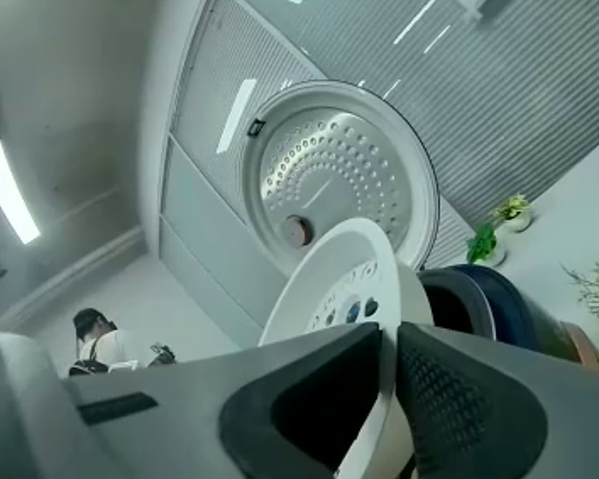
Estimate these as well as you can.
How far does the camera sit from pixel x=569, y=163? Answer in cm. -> About 50.5 cm
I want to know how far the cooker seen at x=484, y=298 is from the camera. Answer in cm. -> About 12.6 cm
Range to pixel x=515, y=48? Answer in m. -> About 0.448 m
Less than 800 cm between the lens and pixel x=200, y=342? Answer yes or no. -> Yes
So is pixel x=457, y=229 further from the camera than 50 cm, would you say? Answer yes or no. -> Yes
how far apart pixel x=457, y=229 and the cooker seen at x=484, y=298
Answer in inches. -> About 36.1 in
